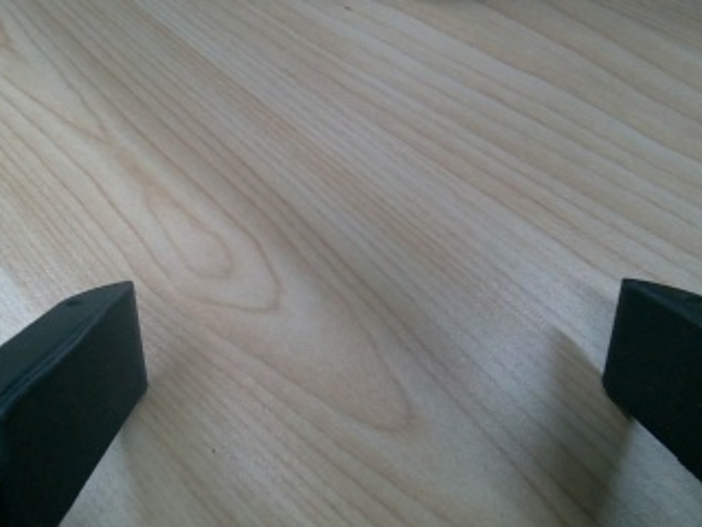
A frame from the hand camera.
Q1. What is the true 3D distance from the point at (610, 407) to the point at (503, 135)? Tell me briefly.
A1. roughly 9.6 cm

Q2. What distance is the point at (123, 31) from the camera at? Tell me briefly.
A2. Looks like 18.4 cm.

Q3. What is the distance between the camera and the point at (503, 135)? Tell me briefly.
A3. Depth: 17.0 cm.

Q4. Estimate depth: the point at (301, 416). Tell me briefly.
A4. Close to 11.8 cm.

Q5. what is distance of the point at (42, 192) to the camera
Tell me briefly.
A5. Close to 14.5 cm.

